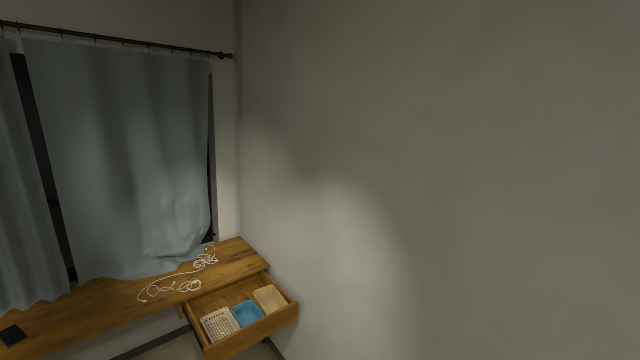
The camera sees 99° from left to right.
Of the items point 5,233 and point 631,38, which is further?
point 5,233

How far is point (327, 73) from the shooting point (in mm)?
1283

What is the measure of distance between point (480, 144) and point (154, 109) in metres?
1.689

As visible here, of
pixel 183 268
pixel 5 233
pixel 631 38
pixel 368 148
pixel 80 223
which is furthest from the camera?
pixel 183 268

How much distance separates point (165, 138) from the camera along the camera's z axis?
5.615 ft

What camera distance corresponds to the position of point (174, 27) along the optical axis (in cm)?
164.5

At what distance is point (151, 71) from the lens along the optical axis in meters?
1.576

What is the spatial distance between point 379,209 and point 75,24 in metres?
1.739

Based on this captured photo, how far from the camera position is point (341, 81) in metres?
1.224

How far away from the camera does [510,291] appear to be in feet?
2.724

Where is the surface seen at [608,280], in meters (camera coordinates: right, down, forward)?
(0.695, 0.242, 0.664)

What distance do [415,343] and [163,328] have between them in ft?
6.472

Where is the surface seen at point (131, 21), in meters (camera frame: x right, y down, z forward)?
(-1.033, -0.869, 1.511)

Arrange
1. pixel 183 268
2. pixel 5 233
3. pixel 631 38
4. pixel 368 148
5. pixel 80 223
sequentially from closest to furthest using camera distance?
1. pixel 631 38
2. pixel 368 148
3. pixel 5 233
4. pixel 80 223
5. pixel 183 268

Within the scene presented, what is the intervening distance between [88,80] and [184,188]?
2.565 feet

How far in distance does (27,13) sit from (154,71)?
526mm

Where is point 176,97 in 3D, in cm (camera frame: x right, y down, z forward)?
(-88.1, -50.7, 169.2)

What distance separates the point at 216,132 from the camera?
1985 mm

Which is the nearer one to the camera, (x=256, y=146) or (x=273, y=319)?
(x=273, y=319)

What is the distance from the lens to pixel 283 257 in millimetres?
1852

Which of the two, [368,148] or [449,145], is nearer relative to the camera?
[449,145]

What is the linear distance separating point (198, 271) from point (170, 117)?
103.0cm

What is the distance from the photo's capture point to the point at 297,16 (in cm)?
138.6
